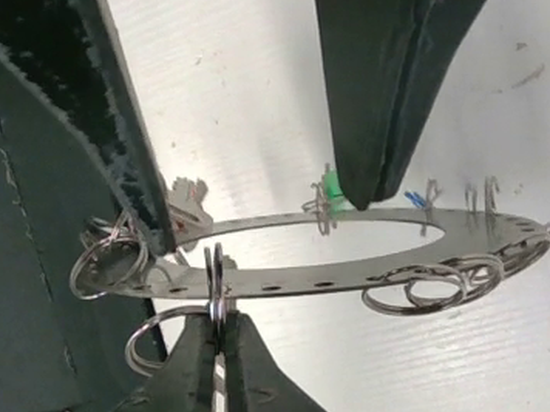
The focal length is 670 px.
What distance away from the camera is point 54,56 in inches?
3.29

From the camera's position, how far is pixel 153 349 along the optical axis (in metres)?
0.402

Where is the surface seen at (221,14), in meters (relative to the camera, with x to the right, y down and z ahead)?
(-0.031, -0.107, 0.378)

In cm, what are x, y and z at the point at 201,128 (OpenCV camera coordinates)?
(-4.3, -4.4, 38.5)

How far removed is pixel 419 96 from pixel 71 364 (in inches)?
14.23

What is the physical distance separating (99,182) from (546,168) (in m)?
0.249

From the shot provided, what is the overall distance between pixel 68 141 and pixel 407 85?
1.092 ft

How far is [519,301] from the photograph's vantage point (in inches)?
13.95

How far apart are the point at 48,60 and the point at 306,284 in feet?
0.280

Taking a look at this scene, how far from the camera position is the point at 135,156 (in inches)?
4.06

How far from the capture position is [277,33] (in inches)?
14.65

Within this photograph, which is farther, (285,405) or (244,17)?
(244,17)

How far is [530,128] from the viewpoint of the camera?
0.348 metres

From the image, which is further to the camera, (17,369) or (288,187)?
(17,369)

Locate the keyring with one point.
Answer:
[314, 283]

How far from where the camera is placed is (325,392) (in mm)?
380

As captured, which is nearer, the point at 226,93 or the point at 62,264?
the point at 226,93

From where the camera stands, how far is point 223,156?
38.3 centimetres
